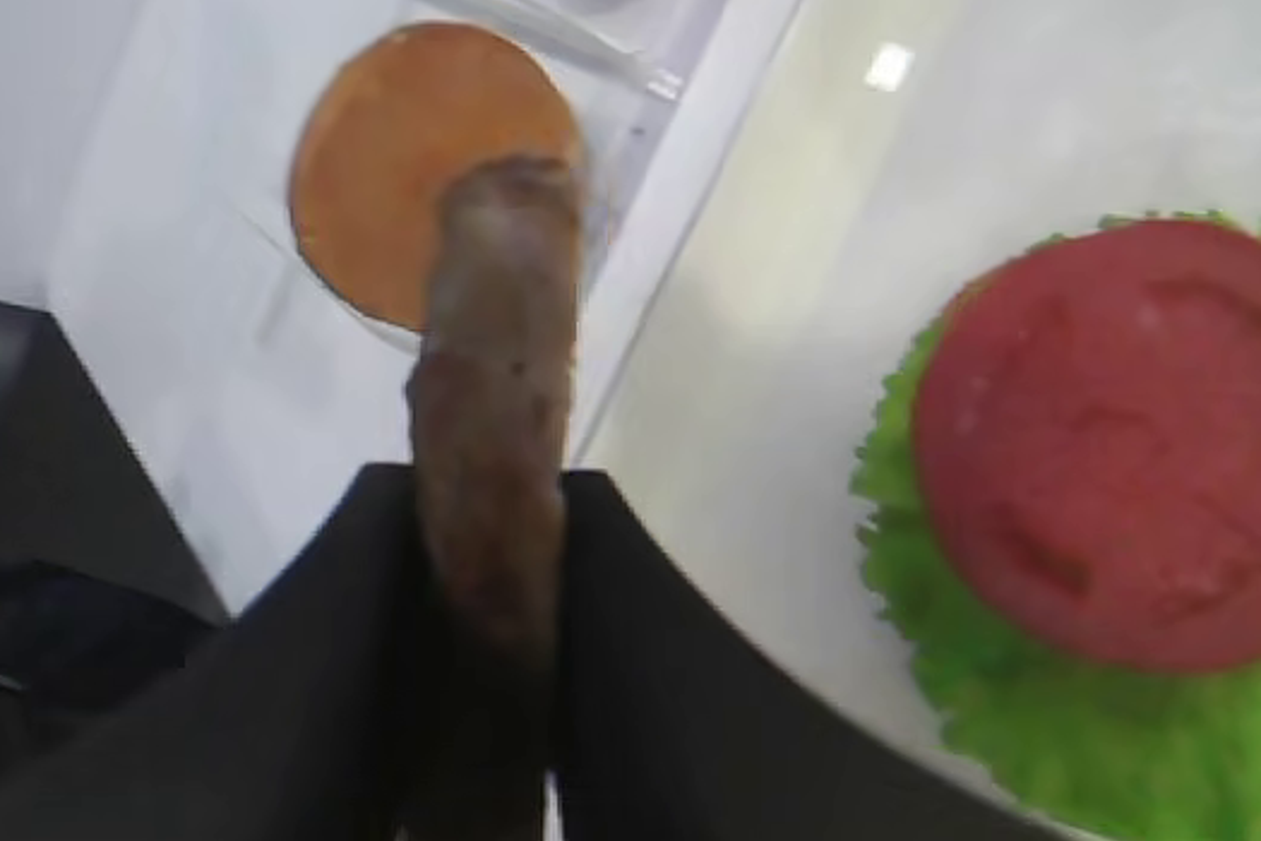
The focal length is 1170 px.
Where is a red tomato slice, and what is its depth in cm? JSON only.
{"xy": [1086, 407], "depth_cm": 22.3}
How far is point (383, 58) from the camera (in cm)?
34.0
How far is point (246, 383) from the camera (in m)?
0.55
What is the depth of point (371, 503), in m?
0.11
